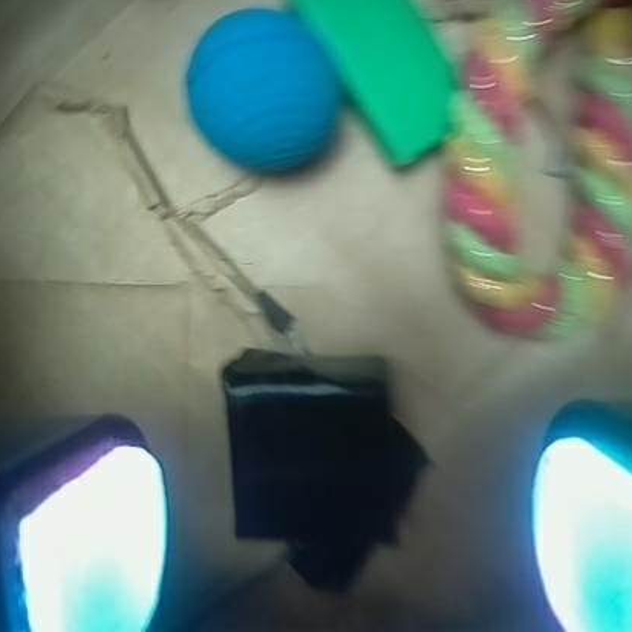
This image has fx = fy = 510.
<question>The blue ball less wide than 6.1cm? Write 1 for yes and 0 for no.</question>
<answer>1</answer>
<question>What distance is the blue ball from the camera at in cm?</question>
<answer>12.6</answer>
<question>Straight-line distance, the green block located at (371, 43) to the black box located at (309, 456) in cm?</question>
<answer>11.5</answer>
